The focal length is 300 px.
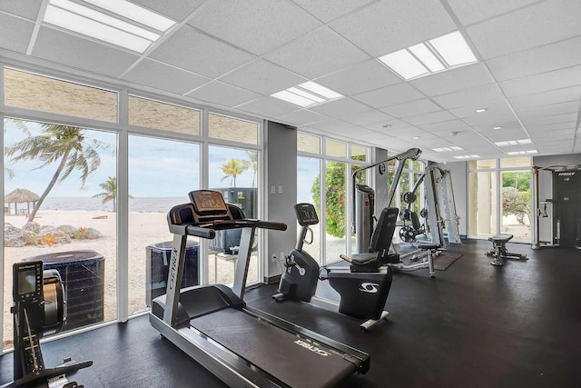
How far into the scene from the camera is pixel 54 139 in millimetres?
3150

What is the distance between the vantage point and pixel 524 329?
3.20 m

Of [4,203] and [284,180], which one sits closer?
[4,203]

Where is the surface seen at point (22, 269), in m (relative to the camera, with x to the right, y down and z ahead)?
(-1.81, 0.51, 2.04)

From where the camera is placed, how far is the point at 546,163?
29.5 ft

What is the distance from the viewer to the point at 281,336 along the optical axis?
2.69m

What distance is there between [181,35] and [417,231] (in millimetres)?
6676

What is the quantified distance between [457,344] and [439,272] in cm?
297

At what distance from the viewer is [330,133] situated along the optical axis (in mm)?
5973

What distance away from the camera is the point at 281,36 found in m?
2.33

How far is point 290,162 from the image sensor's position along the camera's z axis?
17.5 ft

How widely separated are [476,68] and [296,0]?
201cm

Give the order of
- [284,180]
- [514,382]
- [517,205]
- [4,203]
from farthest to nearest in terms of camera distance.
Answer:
[517,205], [284,180], [4,203], [514,382]

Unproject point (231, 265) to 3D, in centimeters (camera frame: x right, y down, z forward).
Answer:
(-93, 113, 475)

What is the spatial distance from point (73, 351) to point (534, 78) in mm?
5259

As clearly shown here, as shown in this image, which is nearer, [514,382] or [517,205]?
[514,382]

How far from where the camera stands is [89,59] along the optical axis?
2752 millimetres

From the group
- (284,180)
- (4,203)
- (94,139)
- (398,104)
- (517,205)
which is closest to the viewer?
(4,203)

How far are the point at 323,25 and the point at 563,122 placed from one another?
16.5ft

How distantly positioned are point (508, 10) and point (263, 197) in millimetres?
3761

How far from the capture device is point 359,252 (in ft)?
19.0

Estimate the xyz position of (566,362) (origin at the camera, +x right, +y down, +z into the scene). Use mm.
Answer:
(2329, 1415, 2549)
